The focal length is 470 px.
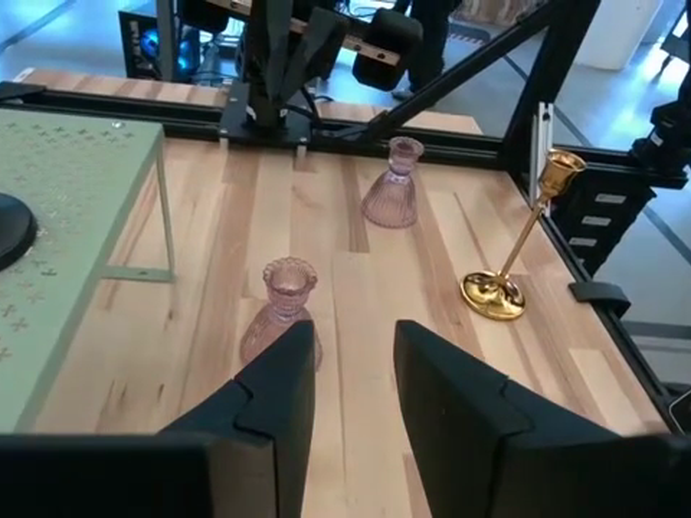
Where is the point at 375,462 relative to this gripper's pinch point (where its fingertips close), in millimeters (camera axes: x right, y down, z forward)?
(18, 129, 232)

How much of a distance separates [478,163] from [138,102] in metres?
0.516

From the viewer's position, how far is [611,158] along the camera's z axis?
29.83 inches

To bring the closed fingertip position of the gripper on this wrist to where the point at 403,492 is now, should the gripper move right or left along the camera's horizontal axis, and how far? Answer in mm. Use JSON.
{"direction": "right", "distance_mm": 38}

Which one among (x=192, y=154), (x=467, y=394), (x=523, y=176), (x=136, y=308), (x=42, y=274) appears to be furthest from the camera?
(x=523, y=176)

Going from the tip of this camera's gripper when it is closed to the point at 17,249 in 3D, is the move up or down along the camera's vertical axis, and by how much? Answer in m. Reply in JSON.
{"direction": "up", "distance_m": 0.025}

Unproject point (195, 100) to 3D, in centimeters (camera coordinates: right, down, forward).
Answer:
(-25.0, -26.3, 75.7)

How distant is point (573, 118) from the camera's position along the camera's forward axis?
9.956ft

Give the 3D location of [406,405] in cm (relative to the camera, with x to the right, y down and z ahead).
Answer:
(1.2, 3.0, 9.6)

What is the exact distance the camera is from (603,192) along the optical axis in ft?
2.442

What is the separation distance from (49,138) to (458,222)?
1.489ft

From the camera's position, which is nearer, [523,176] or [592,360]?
[592,360]

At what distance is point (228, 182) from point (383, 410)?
35.6cm

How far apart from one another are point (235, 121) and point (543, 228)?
446 mm

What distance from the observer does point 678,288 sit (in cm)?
199.3

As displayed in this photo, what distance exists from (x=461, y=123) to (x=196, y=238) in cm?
53.9

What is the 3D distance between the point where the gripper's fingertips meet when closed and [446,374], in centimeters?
3.5

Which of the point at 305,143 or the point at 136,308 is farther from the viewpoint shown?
the point at 305,143

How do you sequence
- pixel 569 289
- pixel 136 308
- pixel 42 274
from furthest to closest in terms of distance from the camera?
pixel 569 289 > pixel 136 308 > pixel 42 274

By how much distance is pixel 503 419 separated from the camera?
63mm

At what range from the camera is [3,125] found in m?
0.315

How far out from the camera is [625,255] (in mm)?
2113

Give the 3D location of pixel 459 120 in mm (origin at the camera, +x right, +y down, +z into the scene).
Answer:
(202, -247, 845)

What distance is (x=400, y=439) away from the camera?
1.180ft

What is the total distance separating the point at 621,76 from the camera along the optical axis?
3.835 m

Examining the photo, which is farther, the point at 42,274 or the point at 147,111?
the point at 147,111

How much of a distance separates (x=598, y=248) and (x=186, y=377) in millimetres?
719
